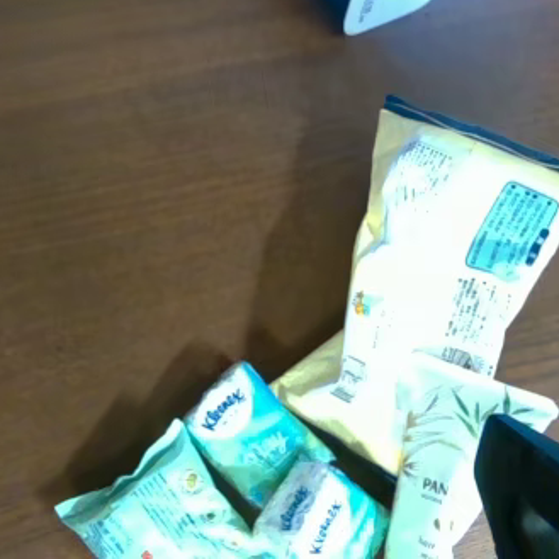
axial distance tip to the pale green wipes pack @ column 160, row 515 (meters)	0.13
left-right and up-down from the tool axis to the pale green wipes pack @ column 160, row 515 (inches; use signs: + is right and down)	(-1, 7)
